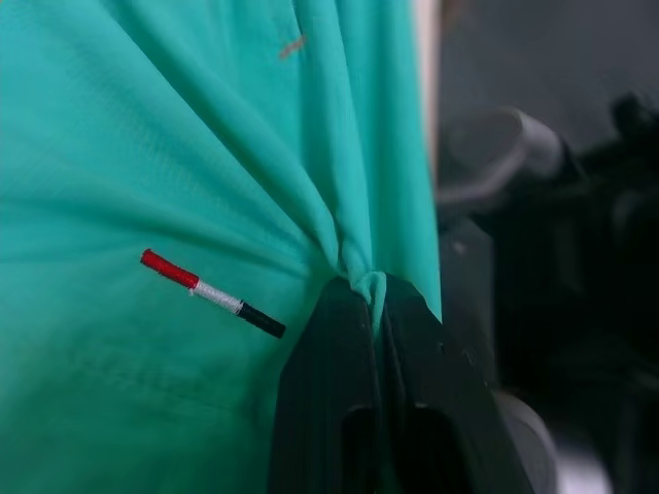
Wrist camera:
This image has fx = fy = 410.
From the camera's point of view, which is nearer: the spot at pixel (358, 66) or the spot at pixel (381, 276)?

The spot at pixel (381, 276)

Please report the distance between the lens and the spot at pixel (165, 102). Say it as you would aloud.

Ninety-four millimetres

The spot at pixel (358, 66) from the spot at pixel (137, 315), distance? Say it as you would aloud.

Eighty-three millimetres

Let me know whether the spot at pixel (425, 201) is farther from the camera than 72 millimetres.

Yes

how far away is the spot at pixel (374, 129) from the camera in this shot
Say it as you would aloud.

One hundred eight millimetres

How far from the spot at pixel (425, 201) is the spot at pixel (381, 276)? Say it as you would aloud.

Twenty-five millimetres

